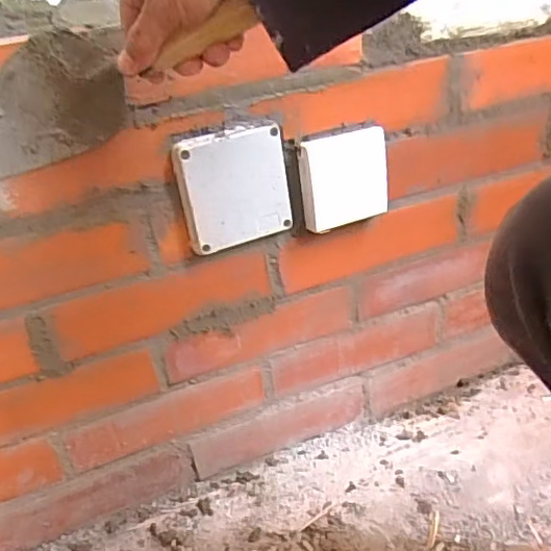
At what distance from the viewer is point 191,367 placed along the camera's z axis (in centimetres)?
62.9

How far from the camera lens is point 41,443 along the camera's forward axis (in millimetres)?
585

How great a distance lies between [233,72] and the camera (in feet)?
1.774

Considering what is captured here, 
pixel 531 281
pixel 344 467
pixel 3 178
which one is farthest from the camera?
pixel 344 467

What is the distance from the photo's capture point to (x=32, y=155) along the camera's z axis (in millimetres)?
497

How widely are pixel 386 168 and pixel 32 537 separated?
558 millimetres

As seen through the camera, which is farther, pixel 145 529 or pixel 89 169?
pixel 145 529

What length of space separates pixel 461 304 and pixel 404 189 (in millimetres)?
186

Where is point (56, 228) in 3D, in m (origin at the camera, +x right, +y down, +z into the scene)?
(-0.191, -0.038, 0.525)

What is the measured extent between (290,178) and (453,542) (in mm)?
396

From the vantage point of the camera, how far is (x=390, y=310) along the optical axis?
2.352 ft

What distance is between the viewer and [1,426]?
561mm

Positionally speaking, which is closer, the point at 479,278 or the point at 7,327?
the point at 7,327

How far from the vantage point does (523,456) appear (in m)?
0.663

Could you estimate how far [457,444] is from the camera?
691 millimetres

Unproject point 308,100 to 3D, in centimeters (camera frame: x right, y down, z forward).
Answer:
(3.1, -16.0, 58.3)

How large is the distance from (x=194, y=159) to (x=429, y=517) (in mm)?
431

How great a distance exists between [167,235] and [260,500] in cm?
31.5

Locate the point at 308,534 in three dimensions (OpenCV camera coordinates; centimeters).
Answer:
(3.5, 27.3, 58.2)

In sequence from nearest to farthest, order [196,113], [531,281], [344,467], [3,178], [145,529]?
[531,281], [3,178], [196,113], [145,529], [344,467]

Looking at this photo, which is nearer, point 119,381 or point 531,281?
point 531,281

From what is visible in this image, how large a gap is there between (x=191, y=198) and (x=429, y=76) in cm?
27.6

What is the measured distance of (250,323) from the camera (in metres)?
0.638
